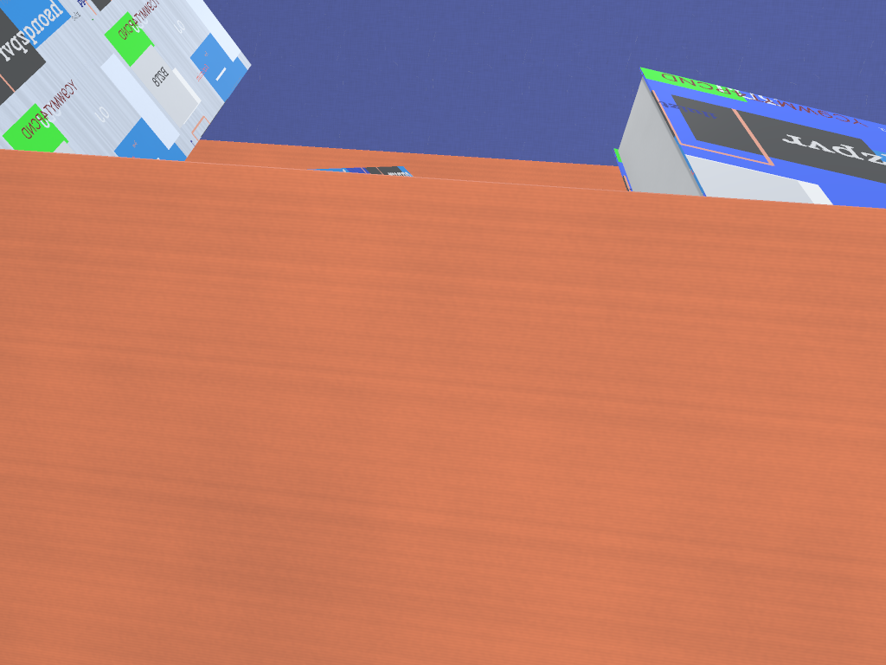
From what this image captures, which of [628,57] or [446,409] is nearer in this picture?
[446,409]

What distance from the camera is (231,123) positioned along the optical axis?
145.46 inches

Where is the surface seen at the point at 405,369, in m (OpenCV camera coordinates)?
(-0.006, 0.005, 0.164)

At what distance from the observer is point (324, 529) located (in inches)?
6.70

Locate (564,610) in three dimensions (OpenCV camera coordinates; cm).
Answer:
(1.8, 4.2, 16.5)

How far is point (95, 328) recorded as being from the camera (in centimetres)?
17.2

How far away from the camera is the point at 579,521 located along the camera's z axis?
0.163m

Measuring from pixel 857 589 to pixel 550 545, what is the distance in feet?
0.144

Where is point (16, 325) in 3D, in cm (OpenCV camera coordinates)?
(-6.8, -0.1, 17.4)

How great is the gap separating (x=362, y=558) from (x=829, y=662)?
70mm

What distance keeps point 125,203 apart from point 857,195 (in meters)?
0.241

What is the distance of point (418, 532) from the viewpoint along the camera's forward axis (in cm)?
16.7

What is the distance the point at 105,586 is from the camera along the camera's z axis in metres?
0.178

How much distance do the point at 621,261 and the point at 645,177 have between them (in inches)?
8.94

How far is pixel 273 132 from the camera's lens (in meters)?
3.633

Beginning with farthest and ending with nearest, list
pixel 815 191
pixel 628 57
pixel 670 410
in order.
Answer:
pixel 628 57, pixel 815 191, pixel 670 410

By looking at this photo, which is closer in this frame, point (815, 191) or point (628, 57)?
point (815, 191)

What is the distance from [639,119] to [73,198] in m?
0.268

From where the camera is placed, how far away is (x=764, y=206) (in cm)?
15.1

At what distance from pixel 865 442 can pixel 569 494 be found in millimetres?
42

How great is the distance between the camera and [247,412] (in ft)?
0.556

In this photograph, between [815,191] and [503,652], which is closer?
[503,652]

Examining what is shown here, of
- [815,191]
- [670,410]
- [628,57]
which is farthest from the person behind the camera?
[628,57]
